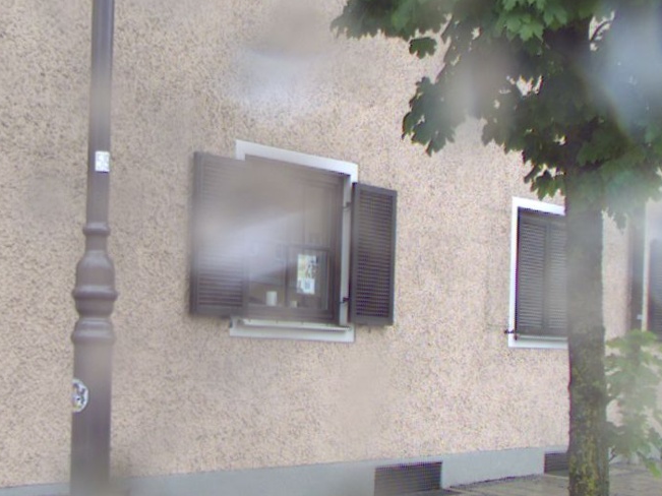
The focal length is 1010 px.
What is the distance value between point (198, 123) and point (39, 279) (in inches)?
68.8

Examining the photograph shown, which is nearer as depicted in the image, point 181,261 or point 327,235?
point 181,261

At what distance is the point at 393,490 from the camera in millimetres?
9089

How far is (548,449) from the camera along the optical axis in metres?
10.7

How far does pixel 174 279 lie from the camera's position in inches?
283

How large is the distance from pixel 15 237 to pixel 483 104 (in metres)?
3.12

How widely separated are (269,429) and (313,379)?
60 centimetres

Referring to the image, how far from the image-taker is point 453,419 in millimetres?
9600

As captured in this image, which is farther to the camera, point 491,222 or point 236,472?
point 491,222

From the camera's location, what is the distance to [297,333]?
26.6 feet

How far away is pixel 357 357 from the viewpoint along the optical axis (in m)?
8.62

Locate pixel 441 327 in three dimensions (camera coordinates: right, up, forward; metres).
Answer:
(0.99, -0.71, 9.51)

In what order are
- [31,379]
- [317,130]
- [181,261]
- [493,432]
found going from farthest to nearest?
[493,432] > [317,130] > [181,261] > [31,379]

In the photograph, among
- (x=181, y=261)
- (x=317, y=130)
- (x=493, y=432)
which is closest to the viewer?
(x=181, y=261)

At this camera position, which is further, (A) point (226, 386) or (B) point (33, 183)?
(A) point (226, 386)

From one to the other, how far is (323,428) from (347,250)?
1.46 m

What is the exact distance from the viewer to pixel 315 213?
891 centimetres

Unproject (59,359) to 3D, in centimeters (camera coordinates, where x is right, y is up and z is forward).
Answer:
(-177, -69, 641)

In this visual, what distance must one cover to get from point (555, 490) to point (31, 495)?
199 inches

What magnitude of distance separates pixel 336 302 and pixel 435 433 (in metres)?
1.74

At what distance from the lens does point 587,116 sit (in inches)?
185

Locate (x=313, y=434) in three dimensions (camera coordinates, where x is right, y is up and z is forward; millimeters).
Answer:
(-141, -1445, 8140)

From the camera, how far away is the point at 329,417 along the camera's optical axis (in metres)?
8.30
